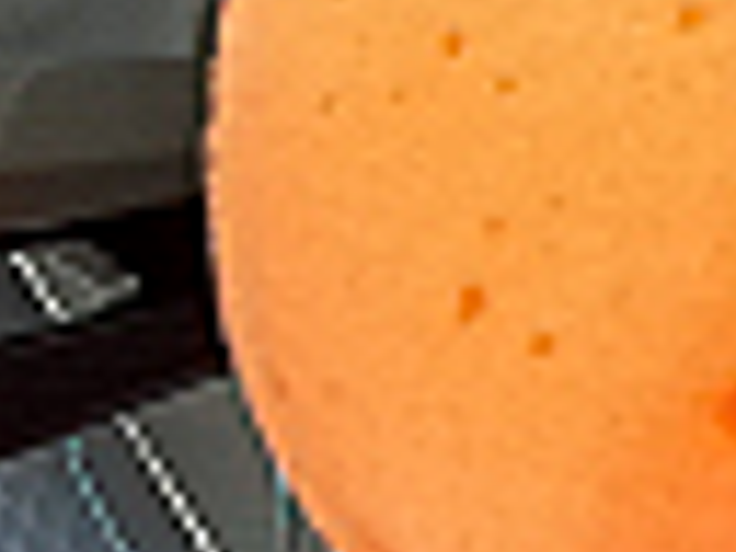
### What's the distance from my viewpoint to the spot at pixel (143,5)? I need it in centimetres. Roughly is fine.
Depth: 53 centimetres.

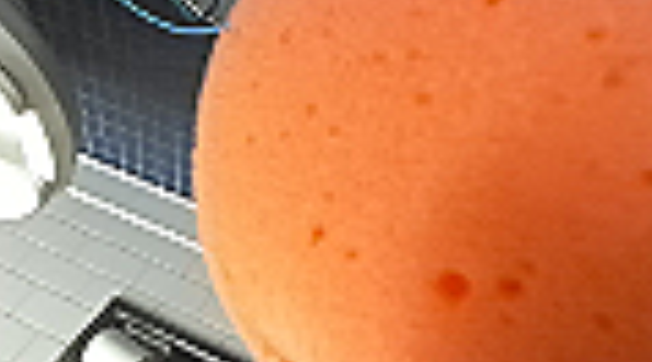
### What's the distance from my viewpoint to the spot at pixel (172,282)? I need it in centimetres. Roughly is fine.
Depth: 105 centimetres.

